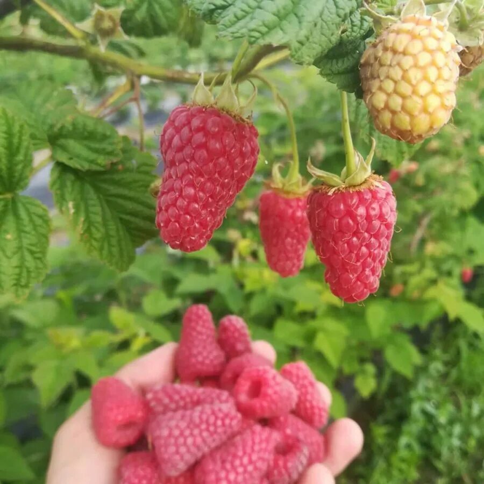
- width (the yellow raspberry seen at (411, 78)) (cm): 2.2
- true width of the green stem seen at (290, 124) (cm): 0.2
- distance camera to the large green leaf seen at (109, 206) (cm): 27.9
- depth to the green stem seen at (290, 124) (cm): 25.2
- the raspberry stem seen at (347, 136) z-depth (cm): 22.1
- est. length of the red raspberry seen at (201, 172) (cm): 3.8
- gripper opening for the raspberry stem seen at (347, 136) (cm): 0.2
